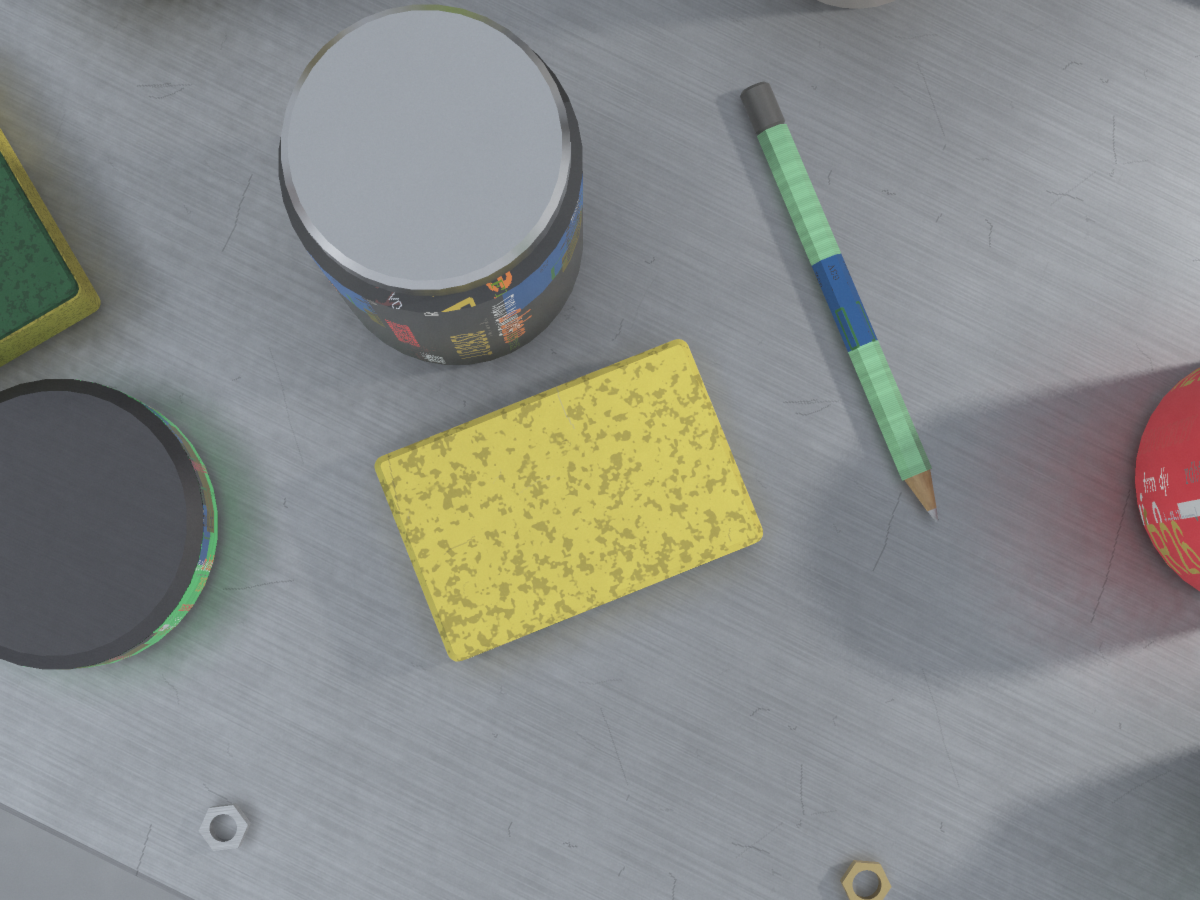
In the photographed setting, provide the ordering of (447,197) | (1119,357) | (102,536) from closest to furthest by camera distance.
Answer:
(447,197), (102,536), (1119,357)

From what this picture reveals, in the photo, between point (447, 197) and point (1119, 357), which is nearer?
point (447, 197)

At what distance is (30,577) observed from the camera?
0.647m

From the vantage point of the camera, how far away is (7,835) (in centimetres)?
131.5

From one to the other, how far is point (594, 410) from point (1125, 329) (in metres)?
0.169

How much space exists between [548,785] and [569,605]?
2.46 inches

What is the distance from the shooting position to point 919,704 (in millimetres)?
681

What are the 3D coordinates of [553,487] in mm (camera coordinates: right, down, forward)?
(-14, 11, 655)

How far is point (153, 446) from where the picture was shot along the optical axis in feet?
2.134

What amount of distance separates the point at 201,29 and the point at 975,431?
0.886 feet

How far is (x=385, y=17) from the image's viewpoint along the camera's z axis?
0.550 metres

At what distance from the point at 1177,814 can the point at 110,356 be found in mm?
354

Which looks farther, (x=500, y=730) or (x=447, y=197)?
(x=500, y=730)

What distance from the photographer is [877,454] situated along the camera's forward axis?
68.7cm

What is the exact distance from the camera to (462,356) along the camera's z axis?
660 mm

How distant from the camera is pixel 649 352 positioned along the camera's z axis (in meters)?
0.659

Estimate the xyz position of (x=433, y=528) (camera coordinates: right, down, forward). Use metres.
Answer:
(-0.049, 0.023, 0.654)
